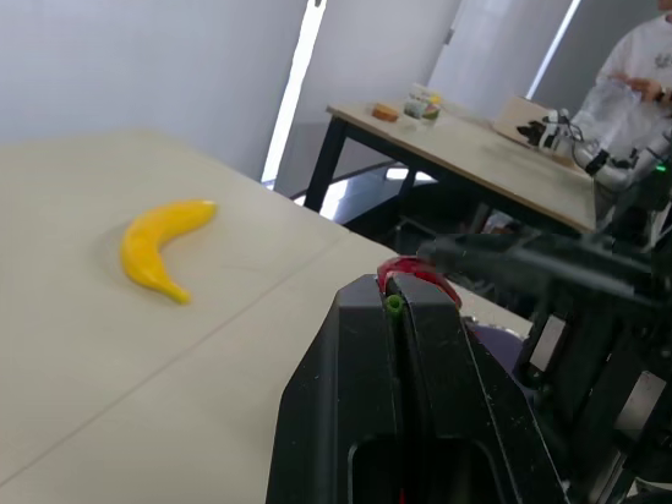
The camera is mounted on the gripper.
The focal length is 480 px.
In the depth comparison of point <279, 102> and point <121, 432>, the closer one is point <121, 432>.
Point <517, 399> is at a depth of 2.5 in.
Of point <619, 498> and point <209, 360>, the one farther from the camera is point <209, 360>.
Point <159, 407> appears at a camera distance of 13.3 in.
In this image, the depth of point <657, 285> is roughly 5.2 in.
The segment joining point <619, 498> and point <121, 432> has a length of 11.3 in.
